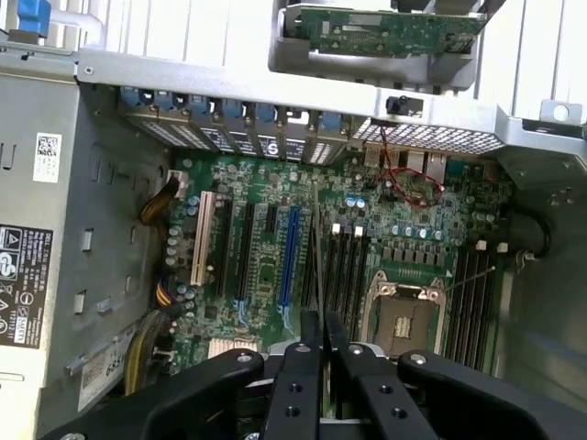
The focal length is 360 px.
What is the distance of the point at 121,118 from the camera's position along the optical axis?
0.240 meters

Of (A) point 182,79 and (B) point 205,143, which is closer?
(A) point 182,79

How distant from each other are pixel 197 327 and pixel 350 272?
155mm

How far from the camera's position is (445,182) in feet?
1.140

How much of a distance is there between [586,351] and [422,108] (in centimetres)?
20.8

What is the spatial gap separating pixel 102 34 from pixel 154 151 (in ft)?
0.325

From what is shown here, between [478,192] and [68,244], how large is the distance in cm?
34.3

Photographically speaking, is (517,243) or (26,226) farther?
(517,243)

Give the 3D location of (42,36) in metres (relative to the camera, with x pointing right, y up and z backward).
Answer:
(-0.139, 0.104, -0.198)

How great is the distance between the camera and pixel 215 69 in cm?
18.9

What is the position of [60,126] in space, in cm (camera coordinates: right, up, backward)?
(-12.5, 5.3, -19.3)

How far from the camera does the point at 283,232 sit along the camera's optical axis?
34.6cm

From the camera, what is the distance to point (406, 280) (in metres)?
0.348

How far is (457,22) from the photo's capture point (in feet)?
0.931

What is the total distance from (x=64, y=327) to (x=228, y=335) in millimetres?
163

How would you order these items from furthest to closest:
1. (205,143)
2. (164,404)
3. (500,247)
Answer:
1. (500,247)
2. (205,143)
3. (164,404)

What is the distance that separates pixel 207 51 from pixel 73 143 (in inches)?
8.41

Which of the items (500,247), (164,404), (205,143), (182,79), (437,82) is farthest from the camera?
(437,82)

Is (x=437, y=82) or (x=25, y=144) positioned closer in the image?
(x=25, y=144)

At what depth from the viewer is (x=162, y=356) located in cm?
33.3

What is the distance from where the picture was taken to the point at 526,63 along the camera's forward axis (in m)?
0.375

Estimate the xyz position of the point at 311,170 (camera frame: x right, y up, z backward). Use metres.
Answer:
(0.018, 0.051, -0.346)

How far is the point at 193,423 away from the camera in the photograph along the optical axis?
0.089m
